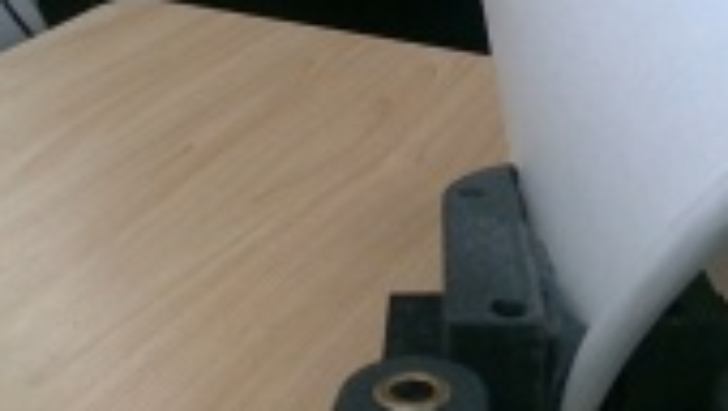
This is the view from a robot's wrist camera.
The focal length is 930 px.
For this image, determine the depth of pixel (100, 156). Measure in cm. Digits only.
43.7
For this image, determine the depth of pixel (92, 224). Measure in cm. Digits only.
38.9
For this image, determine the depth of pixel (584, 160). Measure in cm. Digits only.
8.7
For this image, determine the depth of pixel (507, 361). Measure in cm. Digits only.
7.9
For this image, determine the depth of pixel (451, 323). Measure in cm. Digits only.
8.0
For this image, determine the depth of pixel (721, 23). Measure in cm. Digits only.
7.6
